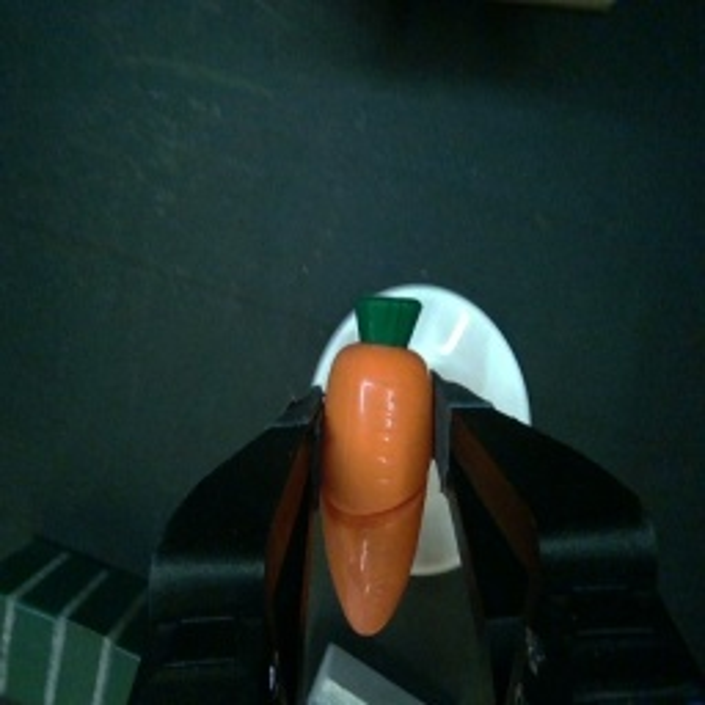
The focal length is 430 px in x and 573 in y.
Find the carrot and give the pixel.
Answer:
(381, 483)

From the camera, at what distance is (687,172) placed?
181 mm

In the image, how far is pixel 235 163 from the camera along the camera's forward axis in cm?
20.2

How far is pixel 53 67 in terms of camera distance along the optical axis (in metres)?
0.209

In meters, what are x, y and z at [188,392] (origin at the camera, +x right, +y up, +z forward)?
(-0.083, -0.016, 0.215)

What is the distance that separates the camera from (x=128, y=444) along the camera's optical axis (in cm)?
22.1

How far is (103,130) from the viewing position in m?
0.209

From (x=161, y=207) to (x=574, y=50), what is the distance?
19.4cm

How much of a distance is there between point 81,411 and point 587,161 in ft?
0.853

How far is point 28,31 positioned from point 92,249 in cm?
8.3

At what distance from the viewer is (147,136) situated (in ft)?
0.677

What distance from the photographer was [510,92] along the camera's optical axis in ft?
0.612

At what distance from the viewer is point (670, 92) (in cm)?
18.0

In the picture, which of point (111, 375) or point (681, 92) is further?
point (111, 375)

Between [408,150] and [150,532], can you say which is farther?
[150,532]

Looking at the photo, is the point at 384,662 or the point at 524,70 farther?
the point at 384,662

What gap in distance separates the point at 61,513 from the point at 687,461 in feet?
1.011

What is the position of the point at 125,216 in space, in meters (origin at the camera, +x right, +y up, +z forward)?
(-0.113, 0.049, 0.211)
